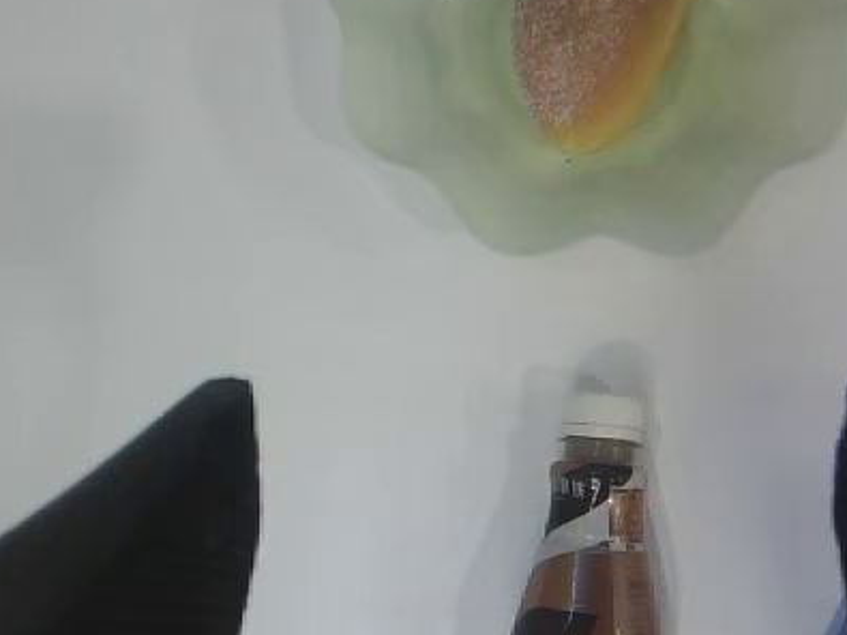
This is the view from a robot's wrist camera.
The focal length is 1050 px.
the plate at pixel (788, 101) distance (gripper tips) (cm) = 34.5
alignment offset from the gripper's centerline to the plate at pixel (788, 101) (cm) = right: 10.4, down: 5.8
